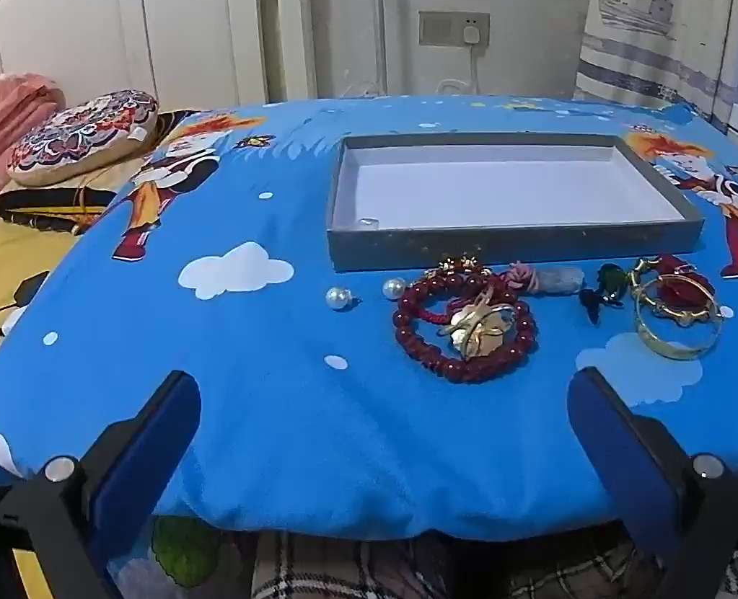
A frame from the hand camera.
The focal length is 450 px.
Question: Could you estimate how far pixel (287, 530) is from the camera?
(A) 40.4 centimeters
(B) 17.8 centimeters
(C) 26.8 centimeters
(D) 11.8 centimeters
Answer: B

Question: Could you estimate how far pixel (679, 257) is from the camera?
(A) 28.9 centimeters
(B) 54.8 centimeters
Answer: A

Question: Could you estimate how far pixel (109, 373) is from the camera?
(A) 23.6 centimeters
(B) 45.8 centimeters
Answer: A

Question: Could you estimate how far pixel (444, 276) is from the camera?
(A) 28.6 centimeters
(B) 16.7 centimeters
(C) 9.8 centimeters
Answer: A

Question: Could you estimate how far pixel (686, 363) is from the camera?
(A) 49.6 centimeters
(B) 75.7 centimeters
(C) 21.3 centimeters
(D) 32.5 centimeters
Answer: C

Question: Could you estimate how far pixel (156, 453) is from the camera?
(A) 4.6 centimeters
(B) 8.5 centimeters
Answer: B

